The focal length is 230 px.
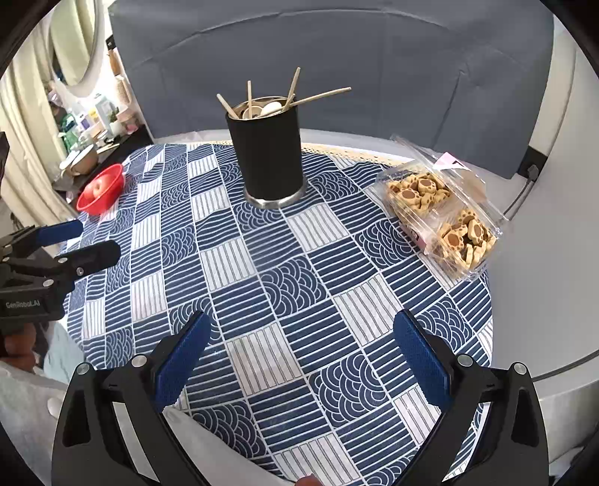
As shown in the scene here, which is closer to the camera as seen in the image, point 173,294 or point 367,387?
point 367,387

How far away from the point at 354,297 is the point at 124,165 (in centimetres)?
80.3

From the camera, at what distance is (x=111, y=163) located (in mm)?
545

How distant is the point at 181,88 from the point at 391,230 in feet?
2.17

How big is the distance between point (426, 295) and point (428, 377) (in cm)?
23.2

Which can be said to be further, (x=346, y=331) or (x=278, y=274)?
(x=278, y=274)

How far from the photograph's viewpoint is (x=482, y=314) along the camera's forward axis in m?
0.24

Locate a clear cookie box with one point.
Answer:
(442, 209)

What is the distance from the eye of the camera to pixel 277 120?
0.872 ft

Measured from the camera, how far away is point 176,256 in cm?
34.1

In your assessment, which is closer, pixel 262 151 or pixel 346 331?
pixel 346 331

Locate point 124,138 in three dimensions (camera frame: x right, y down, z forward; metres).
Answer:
(-0.630, -0.399, 0.582)

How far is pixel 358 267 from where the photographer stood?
303 millimetres

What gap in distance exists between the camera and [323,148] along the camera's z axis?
47.5cm

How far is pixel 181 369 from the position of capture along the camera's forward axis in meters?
0.08

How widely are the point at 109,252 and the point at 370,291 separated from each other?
277 millimetres

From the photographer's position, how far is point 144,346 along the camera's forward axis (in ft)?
0.84

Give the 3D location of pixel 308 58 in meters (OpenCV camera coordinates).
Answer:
(0.020, -0.398, 0.359)
